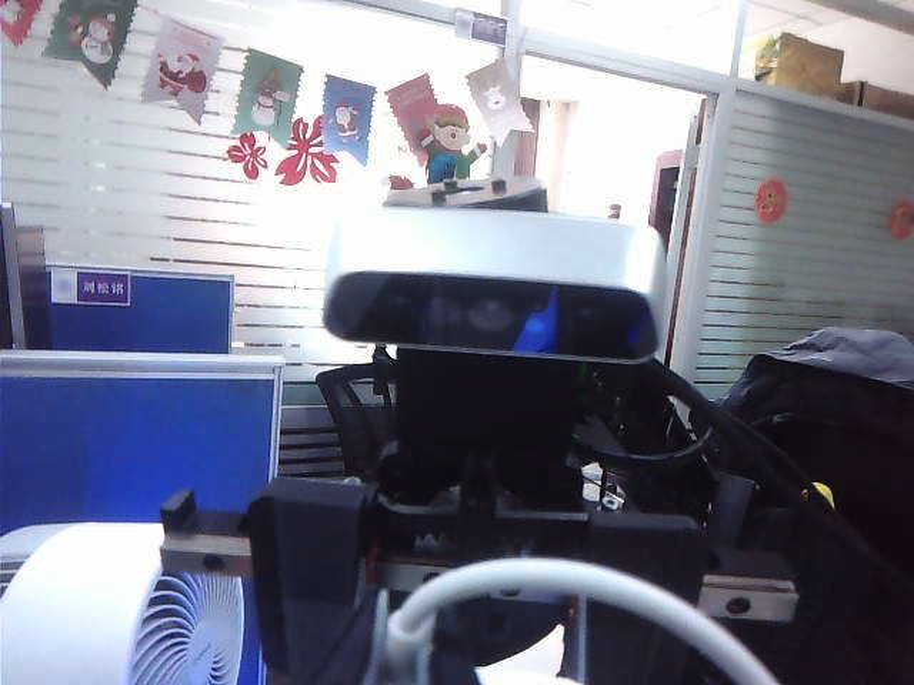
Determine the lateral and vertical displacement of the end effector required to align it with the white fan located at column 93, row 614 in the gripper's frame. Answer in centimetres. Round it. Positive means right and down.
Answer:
(-23, 28)
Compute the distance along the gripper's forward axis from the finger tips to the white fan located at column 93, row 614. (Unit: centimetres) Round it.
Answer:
22
